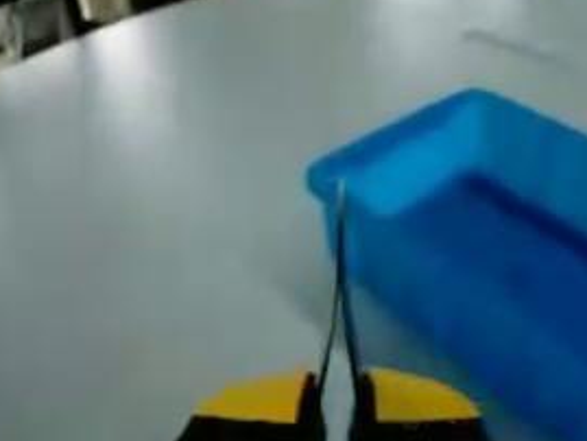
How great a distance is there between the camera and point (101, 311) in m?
0.23

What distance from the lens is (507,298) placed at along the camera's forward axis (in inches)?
7.83

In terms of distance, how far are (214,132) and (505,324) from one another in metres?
0.27

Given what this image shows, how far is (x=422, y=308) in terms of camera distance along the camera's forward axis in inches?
7.21

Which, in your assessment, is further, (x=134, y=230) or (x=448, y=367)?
(x=134, y=230)

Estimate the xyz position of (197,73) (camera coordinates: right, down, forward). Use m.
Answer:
(-0.099, -0.146, 0.447)

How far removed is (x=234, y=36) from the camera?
521 millimetres

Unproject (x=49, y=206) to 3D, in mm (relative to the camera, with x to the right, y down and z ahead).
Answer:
(-176, -4, 302)

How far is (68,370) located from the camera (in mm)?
200

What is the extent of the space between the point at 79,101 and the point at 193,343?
1.104ft

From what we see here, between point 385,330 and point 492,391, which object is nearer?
point 492,391

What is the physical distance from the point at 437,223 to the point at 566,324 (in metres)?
0.09

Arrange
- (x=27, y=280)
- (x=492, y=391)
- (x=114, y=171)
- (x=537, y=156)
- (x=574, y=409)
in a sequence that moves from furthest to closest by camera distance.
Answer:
1. (x=114, y=171)
2. (x=27, y=280)
3. (x=537, y=156)
4. (x=492, y=391)
5. (x=574, y=409)

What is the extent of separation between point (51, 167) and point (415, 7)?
0.47m

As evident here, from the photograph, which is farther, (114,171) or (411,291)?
(114,171)

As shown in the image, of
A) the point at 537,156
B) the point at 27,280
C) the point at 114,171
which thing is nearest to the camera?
the point at 537,156

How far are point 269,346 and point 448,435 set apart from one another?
136mm

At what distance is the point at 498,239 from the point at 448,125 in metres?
0.07

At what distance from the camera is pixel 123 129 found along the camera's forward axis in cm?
37.3

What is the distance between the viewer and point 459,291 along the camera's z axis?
0.513 feet

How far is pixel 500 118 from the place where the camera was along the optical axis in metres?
0.23

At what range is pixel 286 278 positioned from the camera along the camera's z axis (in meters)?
0.23

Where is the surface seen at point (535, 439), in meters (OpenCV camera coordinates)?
(0.089, 0.089, 0.148)
